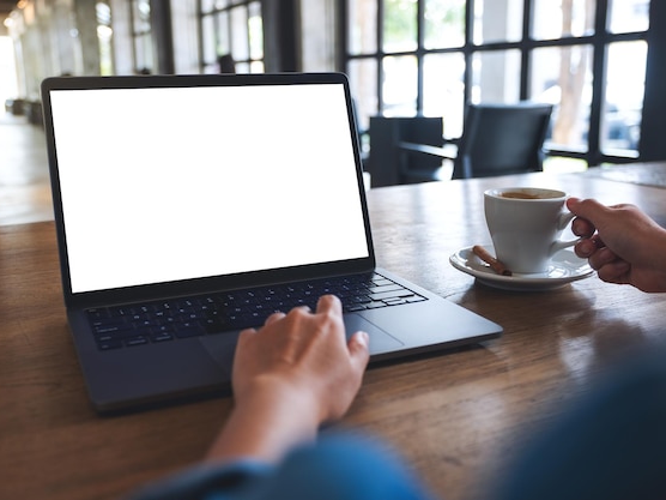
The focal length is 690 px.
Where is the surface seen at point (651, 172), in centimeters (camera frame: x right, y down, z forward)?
(82, -20, 180)

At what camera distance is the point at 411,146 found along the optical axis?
372cm

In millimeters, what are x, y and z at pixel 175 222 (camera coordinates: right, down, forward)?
(-171, -30, 749)

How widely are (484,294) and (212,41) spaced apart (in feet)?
24.8

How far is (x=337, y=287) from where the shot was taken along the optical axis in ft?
2.49

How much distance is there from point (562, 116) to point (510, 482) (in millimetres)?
3649

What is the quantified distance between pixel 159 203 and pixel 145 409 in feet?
0.95

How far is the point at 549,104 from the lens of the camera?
119 inches

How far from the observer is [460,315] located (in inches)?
26.8

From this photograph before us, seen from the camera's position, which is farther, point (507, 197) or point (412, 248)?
point (412, 248)

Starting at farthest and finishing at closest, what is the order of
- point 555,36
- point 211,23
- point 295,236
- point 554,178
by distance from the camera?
1. point 211,23
2. point 555,36
3. point 554,178
4. point 295,236

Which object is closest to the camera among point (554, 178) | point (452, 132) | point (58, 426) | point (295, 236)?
point (58, 426)

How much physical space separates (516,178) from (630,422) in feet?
5.25

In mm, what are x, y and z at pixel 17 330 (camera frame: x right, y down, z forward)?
(-318, 81, 693)

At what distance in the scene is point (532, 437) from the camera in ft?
0.73

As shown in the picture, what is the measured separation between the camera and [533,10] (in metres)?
3.59

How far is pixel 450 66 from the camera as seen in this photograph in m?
4.33

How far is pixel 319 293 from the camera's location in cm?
74

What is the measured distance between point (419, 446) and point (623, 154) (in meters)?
3.14

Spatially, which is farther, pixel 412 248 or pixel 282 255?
pixel 412 248

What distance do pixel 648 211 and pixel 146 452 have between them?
1.10m

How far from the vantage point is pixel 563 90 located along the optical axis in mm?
3552
